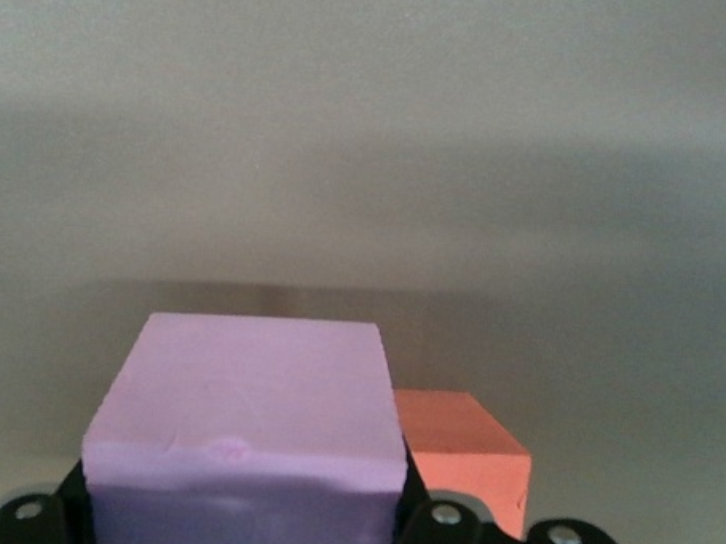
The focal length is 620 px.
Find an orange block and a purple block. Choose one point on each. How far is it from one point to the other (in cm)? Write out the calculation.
Orange block: at (466, 453), depth ≈ 18.3 cm
Purple block: at (243, 452), depth ≈ 11.5 cm
Offset across the image ≈ 6.5 cm
Depth offset = 18.3 - 11.5 = 6.8 cm
Straight-line distance = sqrt(offset across the image^2 + depth offset^2) = sqrt(6.5^2 + 6.8^2) = 9.4 cm
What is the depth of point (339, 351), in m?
0.152
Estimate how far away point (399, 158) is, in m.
0.213
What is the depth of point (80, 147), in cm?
20.5
